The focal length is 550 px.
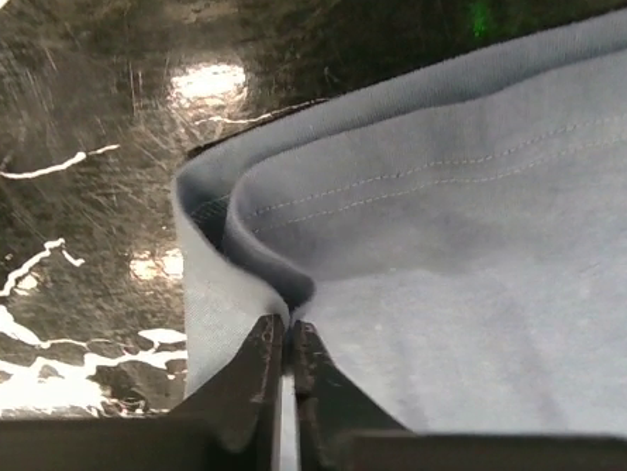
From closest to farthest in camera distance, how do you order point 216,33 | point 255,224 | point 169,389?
point 216,33
point 255,224
point 169,389

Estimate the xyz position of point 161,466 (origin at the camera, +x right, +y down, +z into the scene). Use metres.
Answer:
(-0.009, 0.014, 0.031)

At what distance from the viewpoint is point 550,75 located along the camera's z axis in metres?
0.13

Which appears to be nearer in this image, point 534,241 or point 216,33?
point 216,33

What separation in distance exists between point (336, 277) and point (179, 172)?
54 millimetres

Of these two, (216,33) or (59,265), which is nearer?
(216,33)

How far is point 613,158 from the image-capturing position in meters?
0.14

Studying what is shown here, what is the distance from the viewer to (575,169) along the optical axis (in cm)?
14.4

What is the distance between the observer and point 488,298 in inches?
6.67

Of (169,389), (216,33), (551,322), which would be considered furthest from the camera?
(169,389)

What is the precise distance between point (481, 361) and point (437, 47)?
10.6cm

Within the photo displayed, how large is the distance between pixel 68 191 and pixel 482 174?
0.11 metres

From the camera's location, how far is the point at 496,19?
0.414ft

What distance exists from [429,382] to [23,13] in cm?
16.2

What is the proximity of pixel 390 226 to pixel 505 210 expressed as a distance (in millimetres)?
31

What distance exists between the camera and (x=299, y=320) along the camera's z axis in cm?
14.8

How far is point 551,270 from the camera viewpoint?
0.534 ft

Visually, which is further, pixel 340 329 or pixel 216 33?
pixel 340 329

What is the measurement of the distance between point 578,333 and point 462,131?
0.08 meters

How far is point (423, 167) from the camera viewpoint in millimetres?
144

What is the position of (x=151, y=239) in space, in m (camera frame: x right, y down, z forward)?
(-0.048, 0.001, 0.163)

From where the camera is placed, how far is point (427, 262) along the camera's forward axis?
0.530ft

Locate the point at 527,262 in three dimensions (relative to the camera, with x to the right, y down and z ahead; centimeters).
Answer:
(6.2, 0.8, 16.2)
